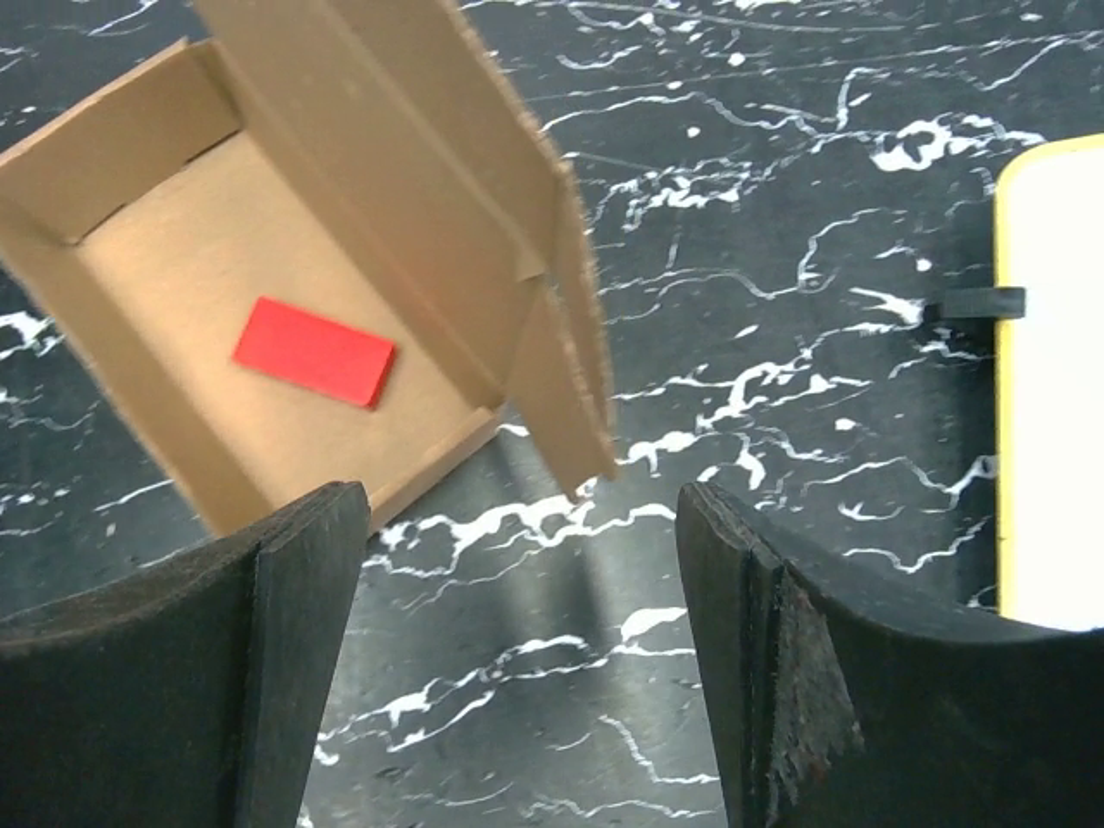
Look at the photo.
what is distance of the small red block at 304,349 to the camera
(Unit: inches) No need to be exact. Approx. 11 in.
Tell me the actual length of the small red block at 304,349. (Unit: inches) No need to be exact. Approx. 2 in.
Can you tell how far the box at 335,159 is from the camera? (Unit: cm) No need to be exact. Approx. 22 cm.
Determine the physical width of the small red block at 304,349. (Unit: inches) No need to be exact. Approx. 1 in.
